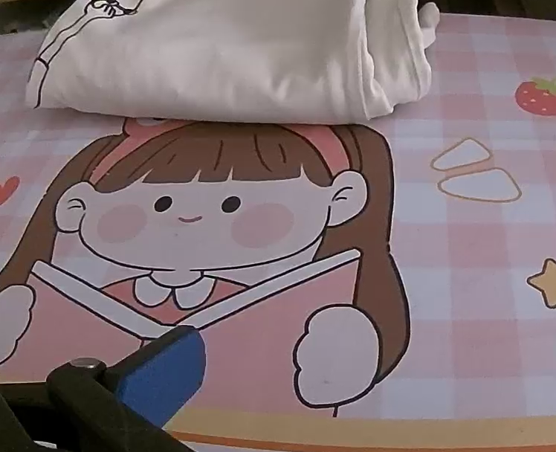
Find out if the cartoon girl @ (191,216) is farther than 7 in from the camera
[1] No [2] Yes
2

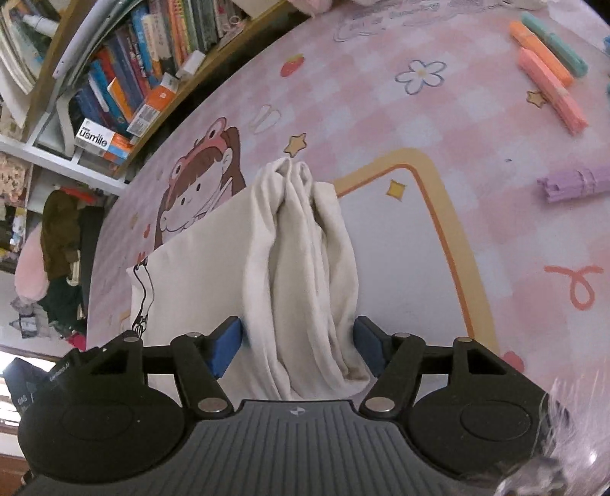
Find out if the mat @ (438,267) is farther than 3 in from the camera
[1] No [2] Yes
2

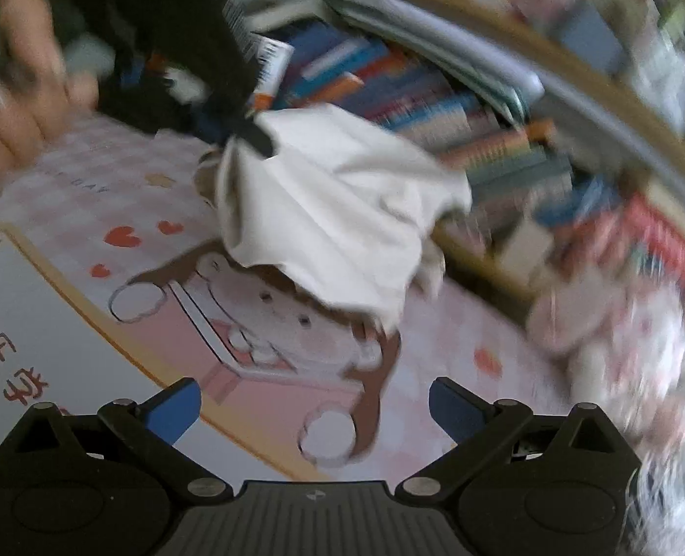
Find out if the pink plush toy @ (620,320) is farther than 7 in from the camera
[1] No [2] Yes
2

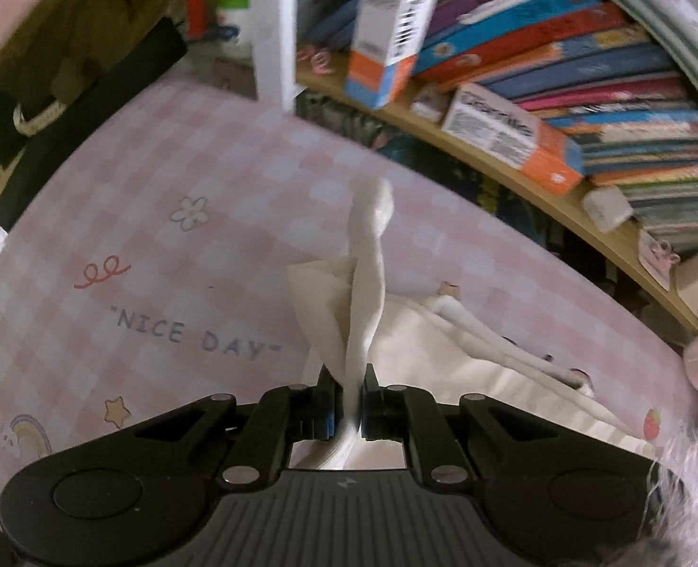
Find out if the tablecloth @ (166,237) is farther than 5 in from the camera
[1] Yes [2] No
1

